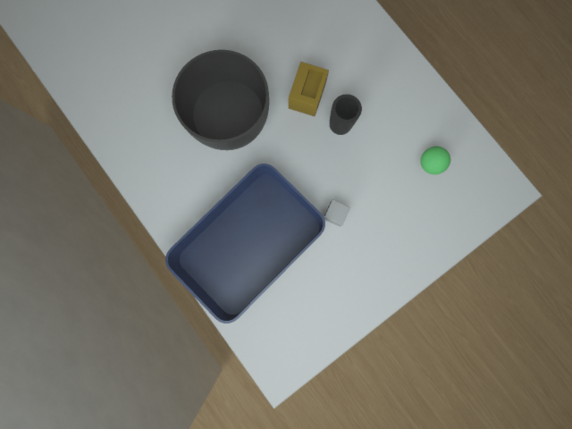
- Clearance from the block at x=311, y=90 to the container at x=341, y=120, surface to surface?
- 2.1 cm
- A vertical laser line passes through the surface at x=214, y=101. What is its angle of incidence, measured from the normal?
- 0 degrees
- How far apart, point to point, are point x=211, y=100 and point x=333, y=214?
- 26.7 cm
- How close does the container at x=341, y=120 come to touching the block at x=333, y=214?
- 10.7 cm
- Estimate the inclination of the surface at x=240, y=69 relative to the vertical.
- 7 degrees
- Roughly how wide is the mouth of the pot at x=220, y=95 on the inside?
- 12.9 cm
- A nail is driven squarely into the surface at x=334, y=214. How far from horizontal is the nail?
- 90 degrees
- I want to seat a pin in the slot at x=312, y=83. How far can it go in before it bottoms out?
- 1.3 cm
